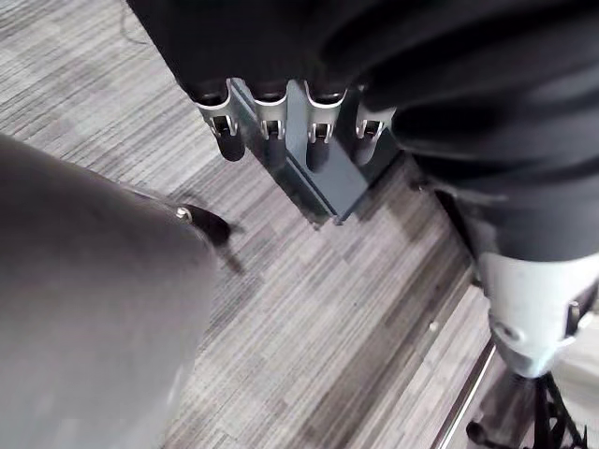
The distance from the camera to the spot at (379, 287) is 75.2cm.
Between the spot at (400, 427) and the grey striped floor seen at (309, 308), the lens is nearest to the grey striped floor seen at (309, 308).
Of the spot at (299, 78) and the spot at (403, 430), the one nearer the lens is the spot at (299, 78).
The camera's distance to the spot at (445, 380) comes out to 85.4cm.
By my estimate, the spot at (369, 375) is 73.5cm from the camera.
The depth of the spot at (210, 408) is 57.1cm.
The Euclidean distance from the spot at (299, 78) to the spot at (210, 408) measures 65.9cm.
